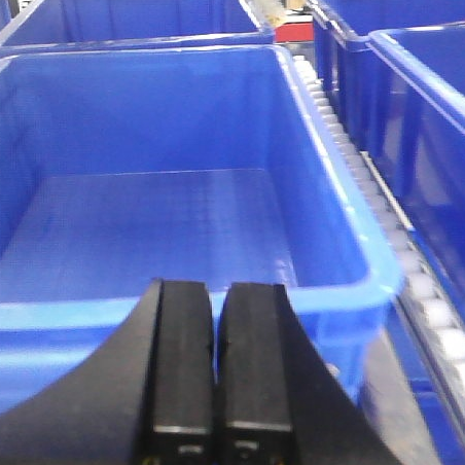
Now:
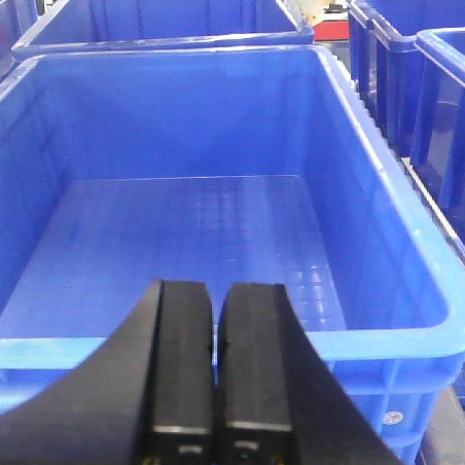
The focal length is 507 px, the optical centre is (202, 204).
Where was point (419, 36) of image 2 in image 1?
[371, 36]
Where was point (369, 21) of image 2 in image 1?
[329, 22]
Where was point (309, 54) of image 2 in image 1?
[268, 53]
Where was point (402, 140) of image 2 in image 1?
[362, 135]
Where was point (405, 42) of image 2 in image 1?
[360, 42]
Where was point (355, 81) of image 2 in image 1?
[320, 80]
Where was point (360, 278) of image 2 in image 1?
[312, 257]
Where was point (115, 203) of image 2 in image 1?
[88, 197]
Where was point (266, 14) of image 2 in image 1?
[232, 16]
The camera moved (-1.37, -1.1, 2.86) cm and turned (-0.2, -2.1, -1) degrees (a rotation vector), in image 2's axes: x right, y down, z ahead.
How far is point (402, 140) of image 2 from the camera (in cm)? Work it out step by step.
Match in image 1: (362, 135)
Lens distortion: small
Corrected for the turn = (362, 135) rotated by (0.2, 2.1, 1) degrees = (384, 135)
Parallax in x = 384 - 402 = -18 px
Pixels from centre = 384 - 202 = 182 px
Depth = (focal length * move right - pixels from centre * move ahead) / parallax = (507 * (-1.37) - 182 * 2.86) / (-18) = (-694.59 - 520.52) / (-18) = -1215.11 / (-18) = 67.5 cm
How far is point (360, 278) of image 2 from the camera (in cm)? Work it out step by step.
Match in image 1: (312, 257)
Lens distortion: small
Corrected for the turn = (312, 257) rotated by (0.2, 2.1, 1) degrees = (331, 258)
Parallax in x = 331 - 360 = -29 px
Pixels from centre = 331 - 202 = 129 px
Depth = (focal length * move right - pixels from centre * move ahead) / parallax = (507 * (-1.37) - 129 * 2.86) / (-29) = (-694.59 - 368.94) / (-29) = -1063.53 / (-29) = 36.7 cm
